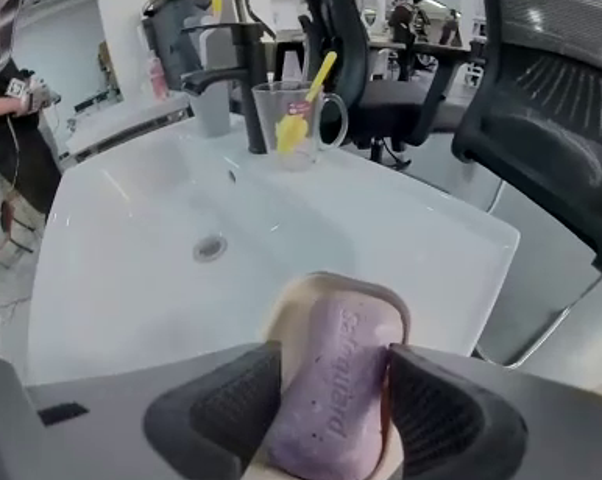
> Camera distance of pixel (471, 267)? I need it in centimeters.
15.2
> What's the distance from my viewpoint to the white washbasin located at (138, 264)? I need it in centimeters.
36.5
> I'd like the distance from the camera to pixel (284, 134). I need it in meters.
0.263
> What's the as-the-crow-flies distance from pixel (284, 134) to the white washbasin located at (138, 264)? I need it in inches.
12.6
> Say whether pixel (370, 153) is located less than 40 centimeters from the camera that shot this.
no
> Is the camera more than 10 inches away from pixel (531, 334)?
yes
